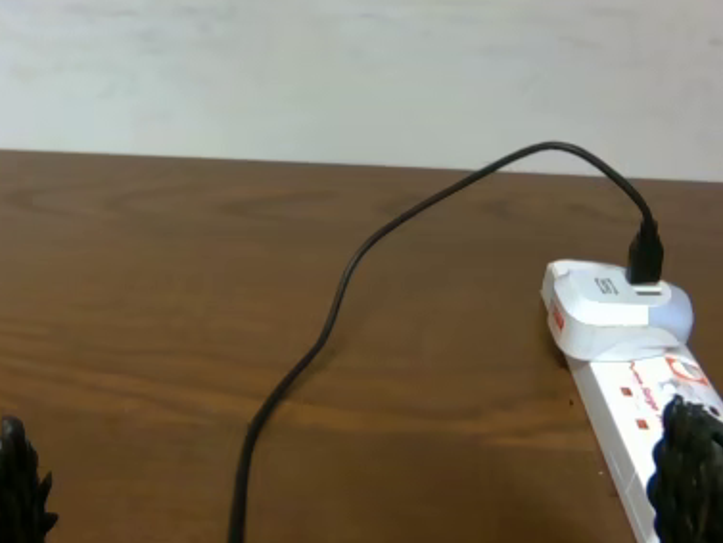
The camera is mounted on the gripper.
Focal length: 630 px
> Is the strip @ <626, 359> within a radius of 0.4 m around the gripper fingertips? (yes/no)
yes
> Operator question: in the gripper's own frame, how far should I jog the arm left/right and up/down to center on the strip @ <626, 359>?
right: 0.154 m, down: 0.116 m
